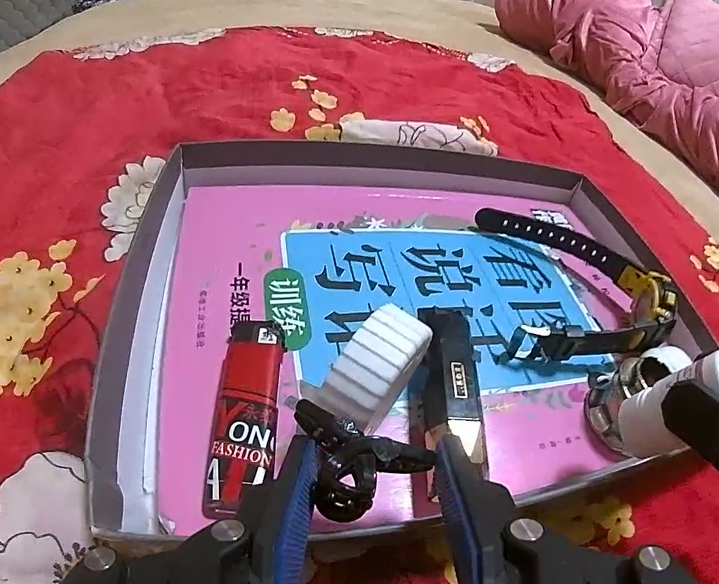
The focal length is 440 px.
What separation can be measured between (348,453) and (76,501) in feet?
0.338

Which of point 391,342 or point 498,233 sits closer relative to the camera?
point 391,342

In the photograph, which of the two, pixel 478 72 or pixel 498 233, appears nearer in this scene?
pixel 498 233

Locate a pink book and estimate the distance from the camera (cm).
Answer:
(215, 238), 22.8 cm

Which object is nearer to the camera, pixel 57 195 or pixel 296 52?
pixel 57 195

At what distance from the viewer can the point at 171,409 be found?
0.154m

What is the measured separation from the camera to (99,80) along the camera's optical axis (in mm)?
377

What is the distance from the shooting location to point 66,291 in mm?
191

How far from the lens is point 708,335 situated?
0.652 feet

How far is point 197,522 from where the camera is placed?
0.125 metres

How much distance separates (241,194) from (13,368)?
16.7cm

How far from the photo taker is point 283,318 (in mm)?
196

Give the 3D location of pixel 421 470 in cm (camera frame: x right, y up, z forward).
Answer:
(1.8, -5.2, 11.7)

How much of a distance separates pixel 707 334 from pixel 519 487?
0.163m

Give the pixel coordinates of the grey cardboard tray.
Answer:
(130, 294)

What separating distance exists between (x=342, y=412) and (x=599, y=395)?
0.426 ft

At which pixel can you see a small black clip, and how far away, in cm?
[349, 467], 11.0 cm

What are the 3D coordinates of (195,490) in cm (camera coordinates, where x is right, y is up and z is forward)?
(-5.9, -6.9, 13.4)

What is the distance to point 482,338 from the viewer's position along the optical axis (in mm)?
205

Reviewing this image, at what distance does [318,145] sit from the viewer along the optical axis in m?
0.267
